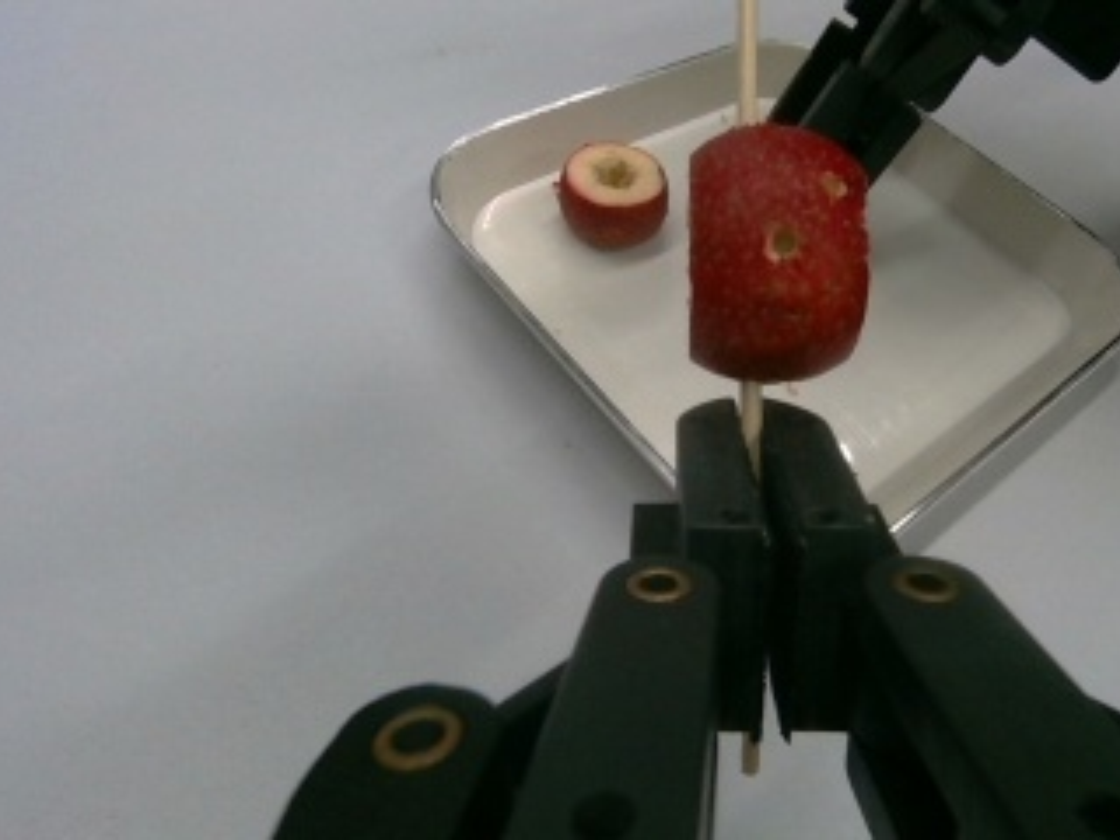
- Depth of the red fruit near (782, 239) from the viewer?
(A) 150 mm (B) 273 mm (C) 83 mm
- C
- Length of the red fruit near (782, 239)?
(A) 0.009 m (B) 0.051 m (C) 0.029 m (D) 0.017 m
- C
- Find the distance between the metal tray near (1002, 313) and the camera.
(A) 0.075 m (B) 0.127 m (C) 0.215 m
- C
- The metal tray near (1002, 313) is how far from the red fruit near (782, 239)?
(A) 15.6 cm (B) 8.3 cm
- A
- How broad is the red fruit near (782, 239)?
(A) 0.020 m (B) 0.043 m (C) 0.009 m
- A
